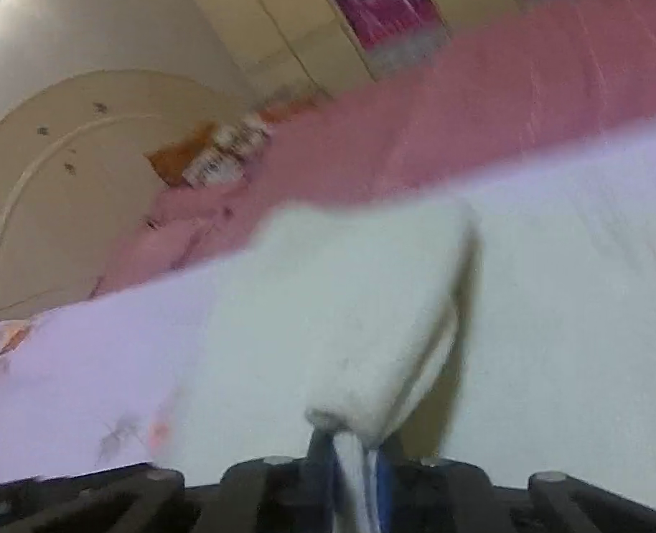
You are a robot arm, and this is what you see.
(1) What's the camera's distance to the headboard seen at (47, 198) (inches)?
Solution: 58.2 inches.
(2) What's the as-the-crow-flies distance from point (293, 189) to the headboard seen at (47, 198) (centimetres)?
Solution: 77.8 centimetres.
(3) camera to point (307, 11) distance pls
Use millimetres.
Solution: 2268 millimetres.
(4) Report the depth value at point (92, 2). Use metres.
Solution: 1.815 metres.
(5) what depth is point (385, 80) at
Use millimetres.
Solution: 1822 millimetres.
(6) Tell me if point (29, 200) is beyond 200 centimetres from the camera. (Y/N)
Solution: N.
